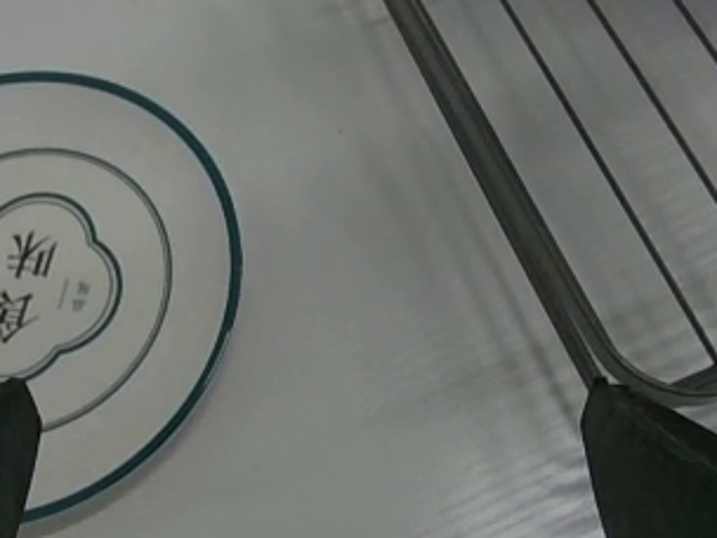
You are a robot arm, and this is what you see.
I want to know how far the pale plate @ x=3, y=289 is from the camera. Give it in centimeters. Leave out the unit. 35.1
